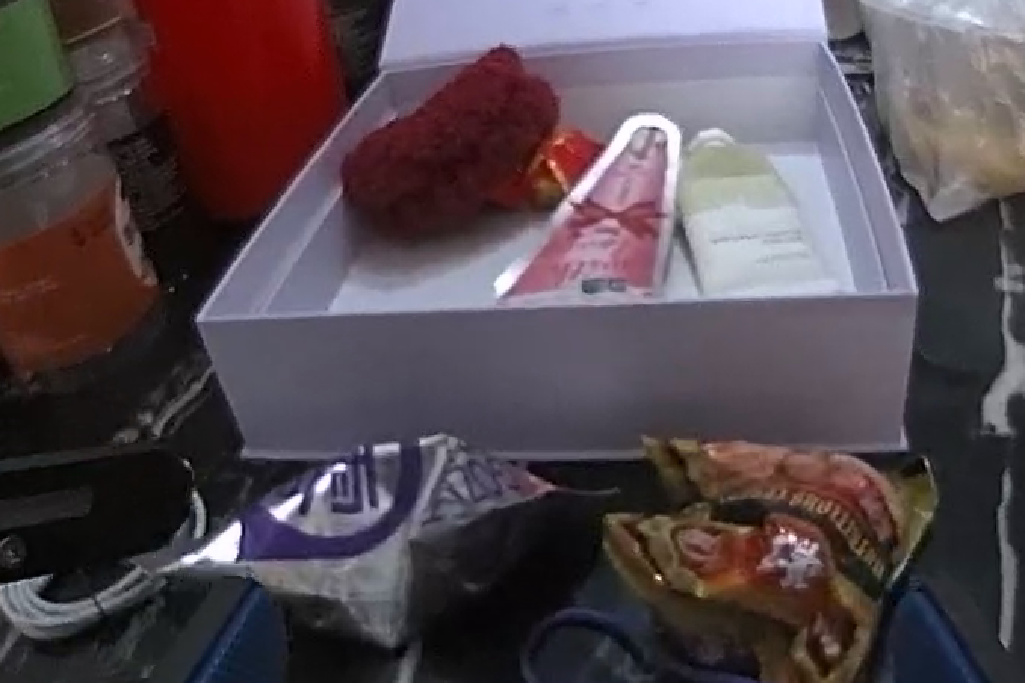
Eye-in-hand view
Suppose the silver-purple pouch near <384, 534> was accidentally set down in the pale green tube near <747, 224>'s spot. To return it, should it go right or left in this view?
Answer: Left
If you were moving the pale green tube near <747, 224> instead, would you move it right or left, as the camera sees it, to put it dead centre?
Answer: Left
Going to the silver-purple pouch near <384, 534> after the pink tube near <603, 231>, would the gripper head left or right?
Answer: Left
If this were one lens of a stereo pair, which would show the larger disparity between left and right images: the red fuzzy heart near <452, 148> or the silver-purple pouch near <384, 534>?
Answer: The silver-purple pouch
